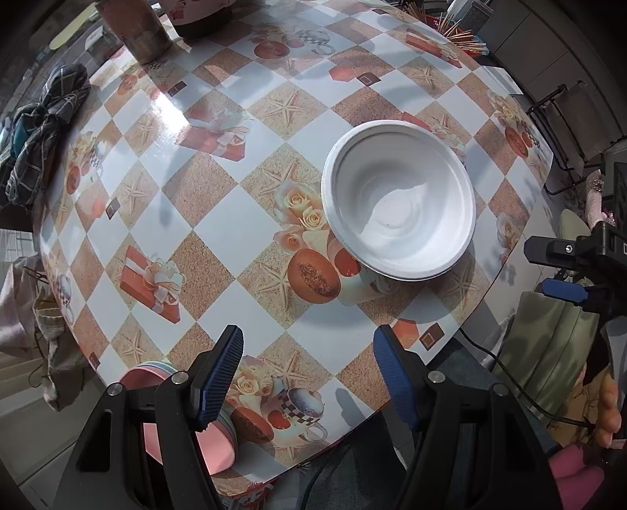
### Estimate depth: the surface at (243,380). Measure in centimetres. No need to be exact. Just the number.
21

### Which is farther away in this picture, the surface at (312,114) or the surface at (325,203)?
surface at (312,114)

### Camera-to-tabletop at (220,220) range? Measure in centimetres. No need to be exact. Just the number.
21

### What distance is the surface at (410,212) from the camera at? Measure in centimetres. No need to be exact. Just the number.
21

